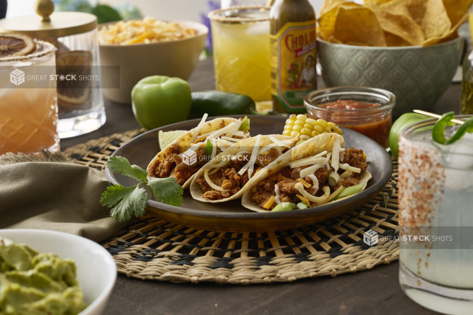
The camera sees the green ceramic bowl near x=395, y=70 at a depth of 86.2 cm.
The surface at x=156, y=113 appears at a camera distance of 88.5 cm.
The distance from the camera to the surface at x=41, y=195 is 66.6 cm.
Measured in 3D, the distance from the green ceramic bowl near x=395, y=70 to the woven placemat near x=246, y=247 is 35.0 cm.
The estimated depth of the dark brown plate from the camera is 66.5 cm.
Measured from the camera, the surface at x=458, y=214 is 52.0 cm away.
